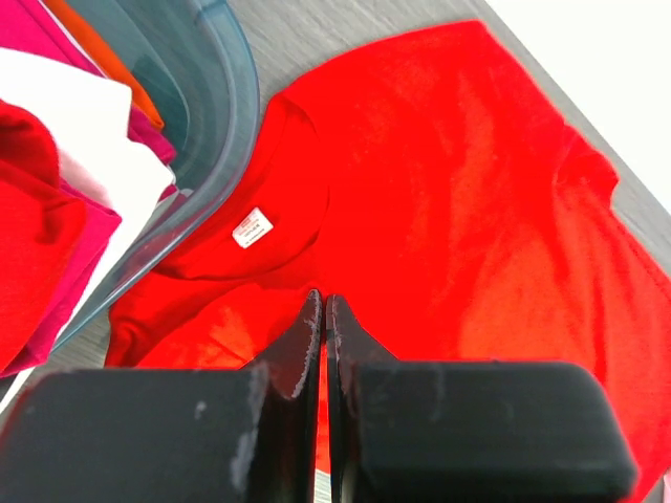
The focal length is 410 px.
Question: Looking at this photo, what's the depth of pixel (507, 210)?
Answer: The estimated depth of pixel (507, 210) from the camera is 36.2cm.

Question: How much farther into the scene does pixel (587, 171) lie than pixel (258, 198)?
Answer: With pixel (258, 198) set to zero depth, pixel (587, 171) sits at 8.0cm.

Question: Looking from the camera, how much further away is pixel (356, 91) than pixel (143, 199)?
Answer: Taking pixel (143, 199) as the reference, pixel (356, 91) is farther away by 11.6cm.

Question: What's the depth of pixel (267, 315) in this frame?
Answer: The z-distance from the camera to pixel (267, 315) is 30.7cm.

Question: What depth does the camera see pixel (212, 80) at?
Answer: Along the camera's viewing axis, pixel (212, 80) is 27.7cm out.

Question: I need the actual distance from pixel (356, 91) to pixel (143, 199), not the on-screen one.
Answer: In the real scene, pixel (356, 91) and pixel (143, 199) are separated by 18.5cm, point to point.

